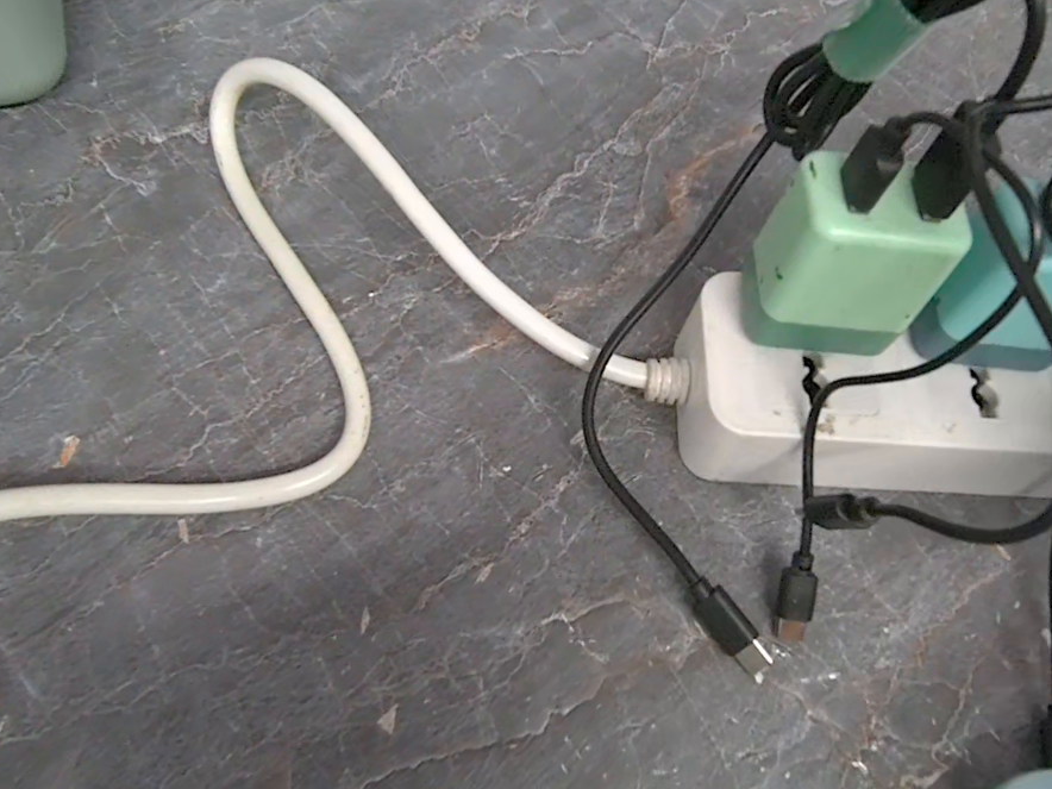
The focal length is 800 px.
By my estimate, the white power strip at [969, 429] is 8.5 in from the camera.
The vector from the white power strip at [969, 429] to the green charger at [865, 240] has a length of 2.7 in.
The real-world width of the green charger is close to 1.8 in.
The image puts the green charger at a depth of 7.1 in.
